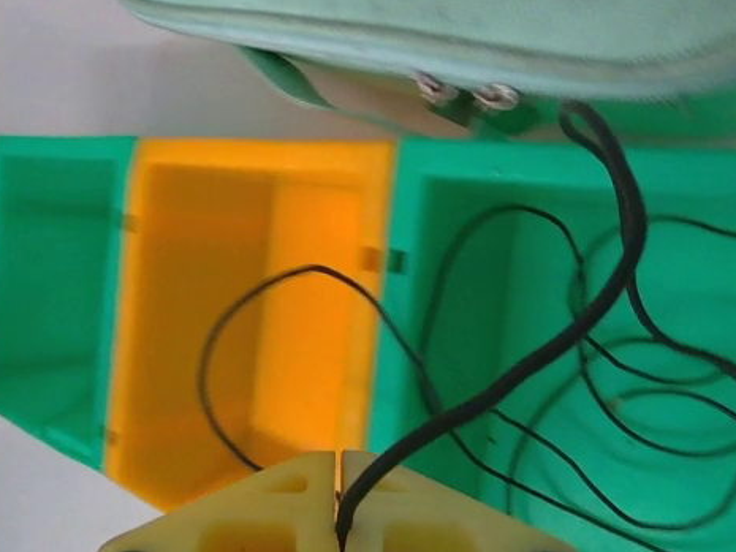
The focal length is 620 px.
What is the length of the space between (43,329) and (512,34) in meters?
0.30

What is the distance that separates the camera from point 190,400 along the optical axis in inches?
10.76

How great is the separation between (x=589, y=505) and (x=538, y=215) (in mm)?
104

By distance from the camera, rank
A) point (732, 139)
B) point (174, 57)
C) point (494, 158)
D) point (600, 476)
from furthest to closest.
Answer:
point (174, 57)
point (600, 476)
point (732, 139)
point (494, 158)

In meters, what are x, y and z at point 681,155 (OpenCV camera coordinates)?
(0.068, -0.026, 0.139)

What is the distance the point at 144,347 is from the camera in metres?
0.25

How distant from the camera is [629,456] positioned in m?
0.22

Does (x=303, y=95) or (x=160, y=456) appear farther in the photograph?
(x=160, y=456)

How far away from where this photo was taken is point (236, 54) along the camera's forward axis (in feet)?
1.04

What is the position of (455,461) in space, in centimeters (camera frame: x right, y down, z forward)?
(3.0, 6.4, 21.8)

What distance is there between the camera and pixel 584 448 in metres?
0.22

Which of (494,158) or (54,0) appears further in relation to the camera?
(54,0)

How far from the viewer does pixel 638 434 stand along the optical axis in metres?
0.21

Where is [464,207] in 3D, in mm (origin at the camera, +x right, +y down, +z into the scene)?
(29, -20, 188)

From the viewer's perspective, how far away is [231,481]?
0.989 feet

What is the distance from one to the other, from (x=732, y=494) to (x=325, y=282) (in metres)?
0.17

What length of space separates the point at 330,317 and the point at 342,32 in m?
0.14

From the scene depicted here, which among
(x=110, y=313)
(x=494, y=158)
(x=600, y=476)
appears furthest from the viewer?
(x=110, y=313)

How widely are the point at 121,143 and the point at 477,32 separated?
0.16m

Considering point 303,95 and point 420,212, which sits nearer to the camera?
point 420,212

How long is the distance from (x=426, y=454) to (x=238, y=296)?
12.8cm

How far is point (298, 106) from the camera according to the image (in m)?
0.30

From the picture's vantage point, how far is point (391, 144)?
0.18 m
